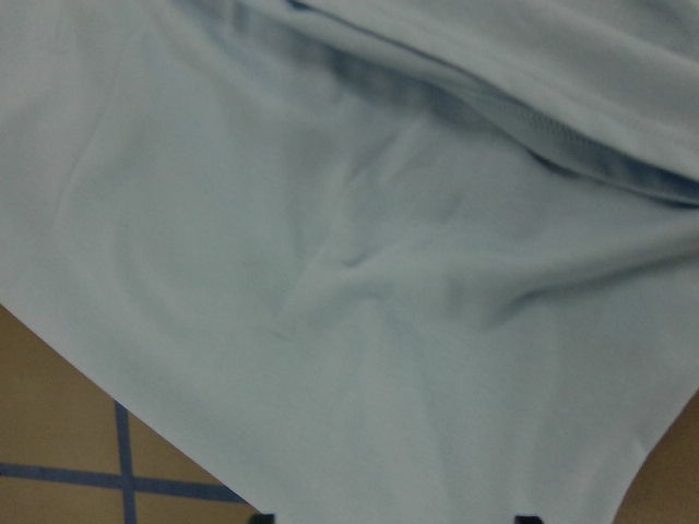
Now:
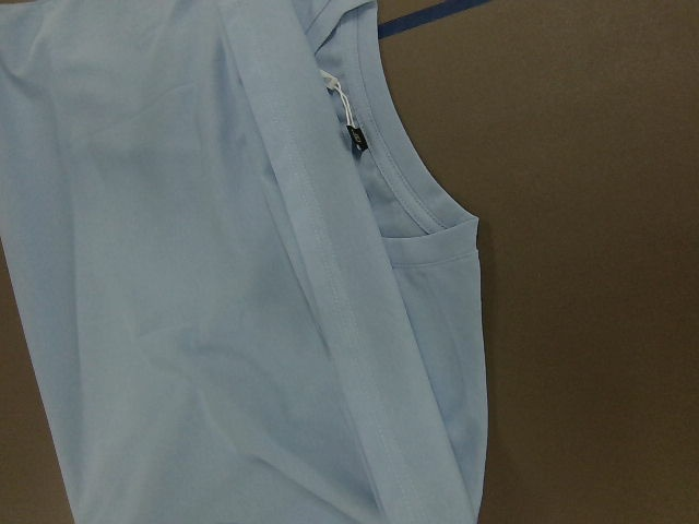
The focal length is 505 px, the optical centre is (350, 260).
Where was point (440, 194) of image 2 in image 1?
out of view
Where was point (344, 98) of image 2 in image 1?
out of view
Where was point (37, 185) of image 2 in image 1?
out of view
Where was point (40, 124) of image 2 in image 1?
out of view
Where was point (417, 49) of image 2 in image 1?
out of view
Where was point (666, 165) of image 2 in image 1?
out of view
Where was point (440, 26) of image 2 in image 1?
out of view
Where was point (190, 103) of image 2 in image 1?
out of view
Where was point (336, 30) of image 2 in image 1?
out of view
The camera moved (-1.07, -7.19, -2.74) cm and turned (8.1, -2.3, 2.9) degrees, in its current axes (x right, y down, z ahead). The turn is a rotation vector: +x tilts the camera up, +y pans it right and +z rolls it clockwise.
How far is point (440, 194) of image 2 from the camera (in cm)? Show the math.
Match in image 1: out of view, so can't triangulate
Depth by eye ≈ 30.1 cm
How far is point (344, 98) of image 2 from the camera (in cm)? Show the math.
Match in image 1: out of view, so can't triangulate
Depth by eye ≈ 32.7 cm
